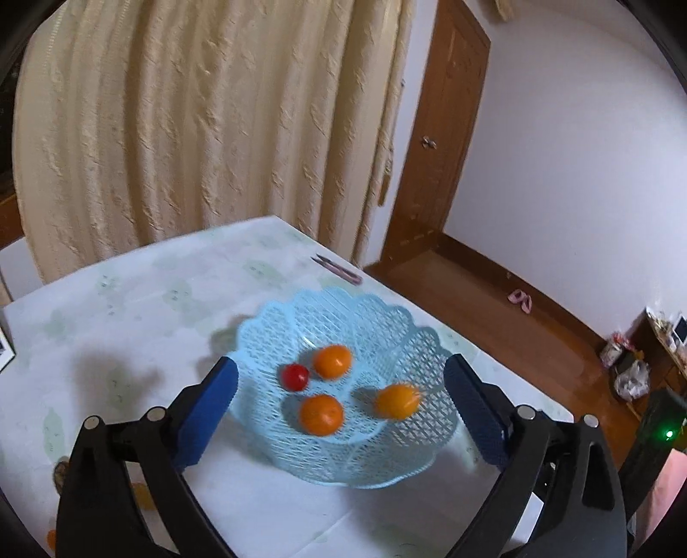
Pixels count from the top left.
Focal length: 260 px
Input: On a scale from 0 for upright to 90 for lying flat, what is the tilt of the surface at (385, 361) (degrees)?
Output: 54°
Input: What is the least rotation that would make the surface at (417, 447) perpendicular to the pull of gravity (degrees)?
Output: 54°
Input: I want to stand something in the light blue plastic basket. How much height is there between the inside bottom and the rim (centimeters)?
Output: 4.9 cm
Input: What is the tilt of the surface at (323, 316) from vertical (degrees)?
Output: 38°
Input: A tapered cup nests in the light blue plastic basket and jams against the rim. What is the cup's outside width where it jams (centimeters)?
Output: 20.3 cm
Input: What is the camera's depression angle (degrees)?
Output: 34°
